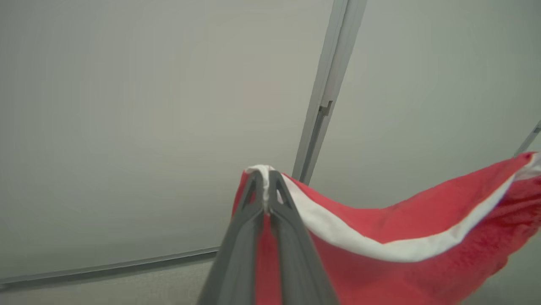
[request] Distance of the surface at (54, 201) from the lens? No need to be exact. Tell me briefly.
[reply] I'd say 0.37 m.
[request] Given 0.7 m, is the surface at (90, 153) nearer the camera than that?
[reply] Yes
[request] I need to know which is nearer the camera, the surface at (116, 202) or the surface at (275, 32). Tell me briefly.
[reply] The surface at (275, 32) is closest.
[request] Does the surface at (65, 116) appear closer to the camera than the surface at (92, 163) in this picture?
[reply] Yes
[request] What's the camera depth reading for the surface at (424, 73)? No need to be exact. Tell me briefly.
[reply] 0.51 m or so.
